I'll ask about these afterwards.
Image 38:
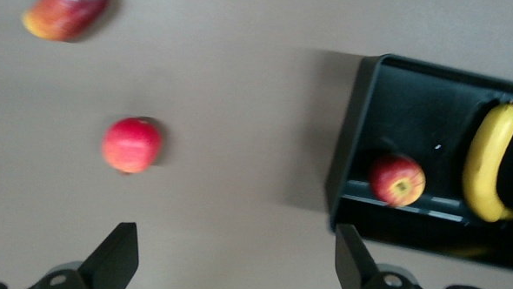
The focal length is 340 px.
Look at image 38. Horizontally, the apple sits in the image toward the right.
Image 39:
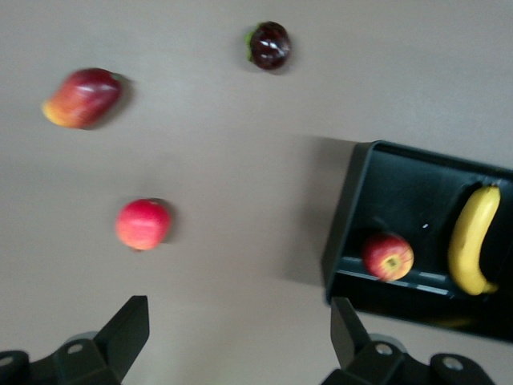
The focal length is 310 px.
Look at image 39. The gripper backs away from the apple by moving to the left.
